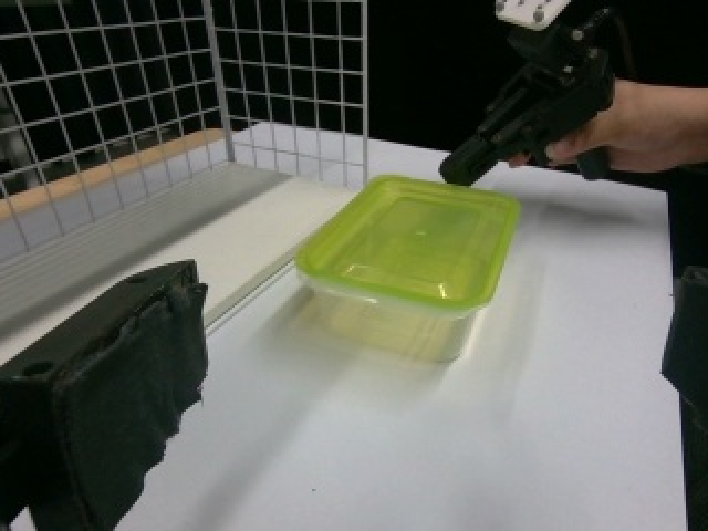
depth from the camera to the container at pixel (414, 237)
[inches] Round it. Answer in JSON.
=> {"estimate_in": 13}
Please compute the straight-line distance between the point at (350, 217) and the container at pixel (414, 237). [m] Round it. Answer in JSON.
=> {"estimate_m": 0.05}
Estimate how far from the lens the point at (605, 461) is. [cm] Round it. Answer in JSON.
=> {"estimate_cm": 21}
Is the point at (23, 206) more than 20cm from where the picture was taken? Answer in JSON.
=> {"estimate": true}
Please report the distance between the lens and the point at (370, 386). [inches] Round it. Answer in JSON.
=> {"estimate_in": 10}
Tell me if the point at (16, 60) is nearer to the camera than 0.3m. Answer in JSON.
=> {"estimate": false}
